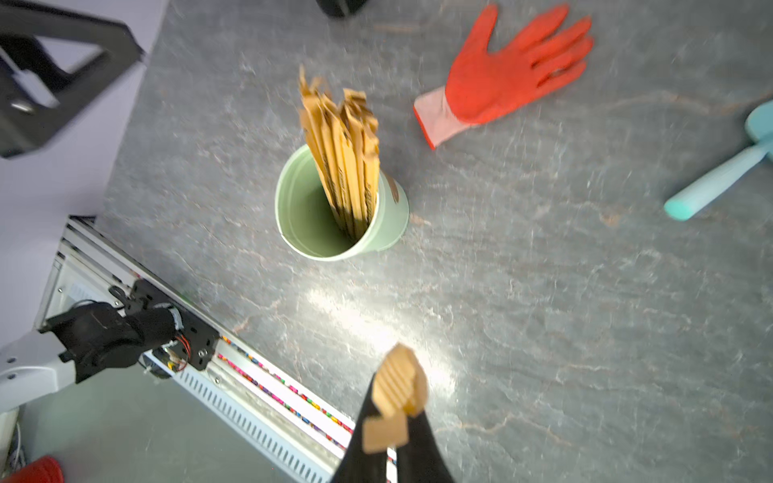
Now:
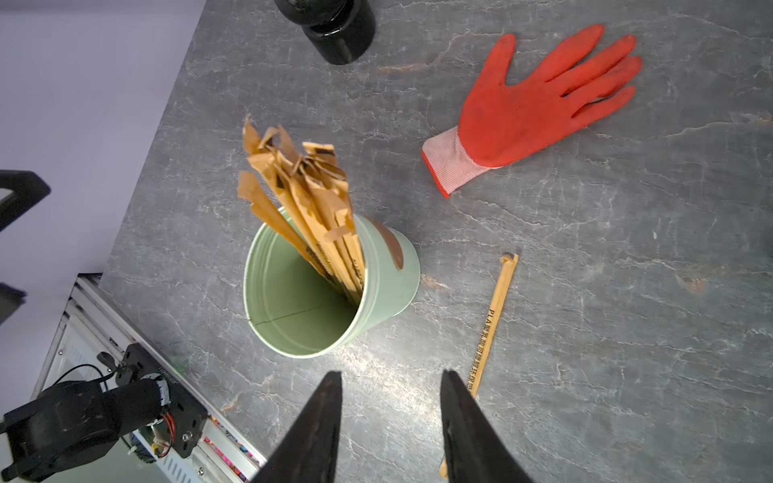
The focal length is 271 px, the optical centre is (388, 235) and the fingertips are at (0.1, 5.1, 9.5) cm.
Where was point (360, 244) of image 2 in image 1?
[378, 170]
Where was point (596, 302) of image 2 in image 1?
[542, 234]
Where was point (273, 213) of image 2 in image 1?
[314, 143]
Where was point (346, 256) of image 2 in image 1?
[362, 183]
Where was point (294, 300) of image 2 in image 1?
[309, 226]
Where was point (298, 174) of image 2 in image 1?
[342, 113]
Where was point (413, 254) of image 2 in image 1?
[404, 196]
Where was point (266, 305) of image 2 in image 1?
[290, 225]
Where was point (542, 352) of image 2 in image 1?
[500, 272]
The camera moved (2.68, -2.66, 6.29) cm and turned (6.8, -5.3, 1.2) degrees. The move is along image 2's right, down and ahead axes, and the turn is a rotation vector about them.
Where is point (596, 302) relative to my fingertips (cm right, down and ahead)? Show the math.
Match in image 1: (542, 234)
Lens distortion: small, but non-square pixels can throw off triangulation
Estimated depth ≈ 26.4 cm
Right of the camera ≈ 20.3 cm
Down from the camera ≈ 6.2 cm
Offset = (right, down, depth) - fingertips = (20.3, 6.2, 26.4) - (0.1, 5.1, 9.5) = (20.2, 1.1, 16.9) cm
Would closing now pinch that exact spot? no
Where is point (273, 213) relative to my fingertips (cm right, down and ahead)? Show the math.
Match in image 1: (314, 143)
Lens distortion: small
Corrected for the turn = (314, 143) rotated by (-6.8, 5.3, -1.2) degrees = (341, 180)
Disparity in x = 341 - 273 = 68 px
Pixels from centre = 341 - 388 = -47 px
Depth = (focal length · move right - pixels from centre · move ahead) / disparity = (271 · 2.68 - (-47) · 6.29) / 68 = (726.28 - (-295.63)) / 68 = 1021.91 / 68 = 15.0 cm
Right of the camera = (x - centre x) · depth / focal length = (273 - 388) · 15.0 / 271 = -6.4 cm
Down from the camera = (y - centre y) · depth / focal length = (213 - 235) · 15.0 / 271 = -1.2 cm
Offset = (right, down, depth) - fingertips = (-6.4, -1.2, 15.0) - (0.1, 5.1, 9.5) = (-6.5, -6.3, 5.5) cm
Would closing now pinch that exact spot? no
